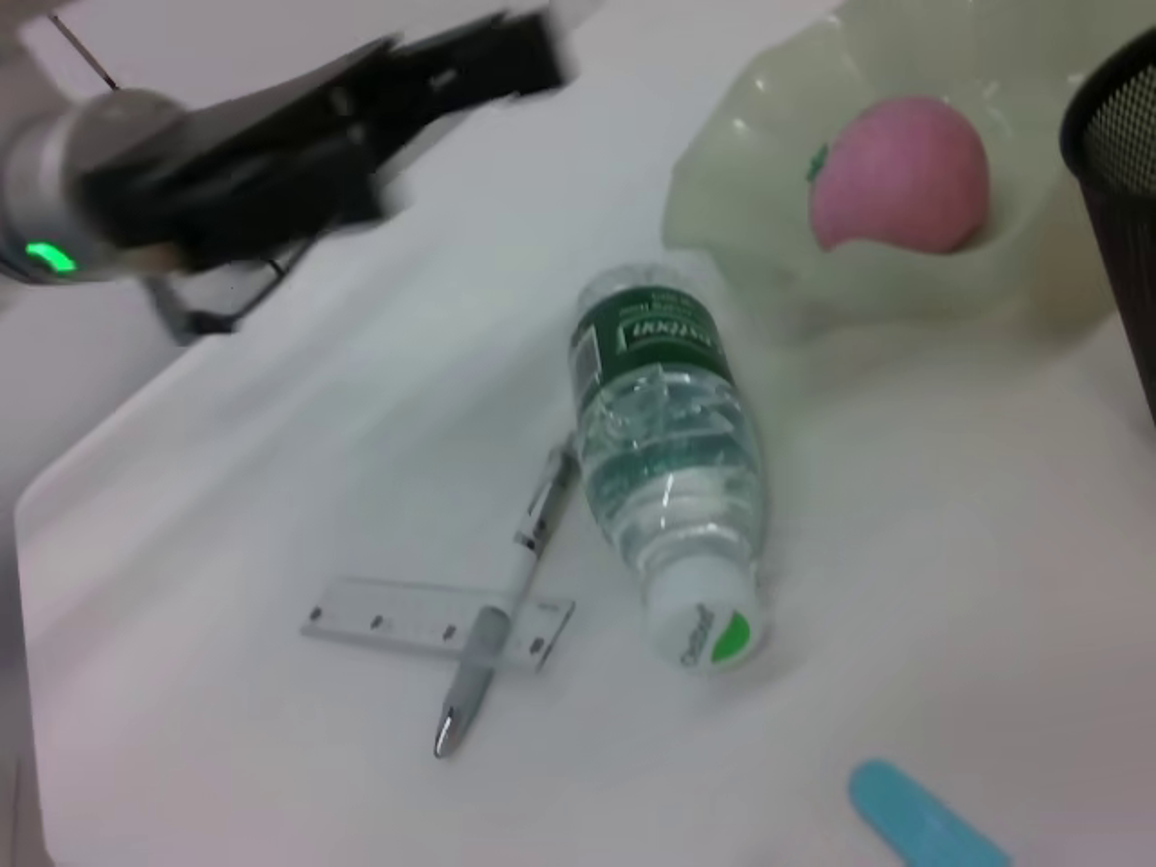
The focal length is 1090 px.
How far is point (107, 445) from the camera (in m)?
0.75
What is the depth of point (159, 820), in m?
0.43
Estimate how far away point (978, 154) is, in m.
0.39
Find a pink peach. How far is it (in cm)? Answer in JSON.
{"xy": [898, 172], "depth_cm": 38.7}
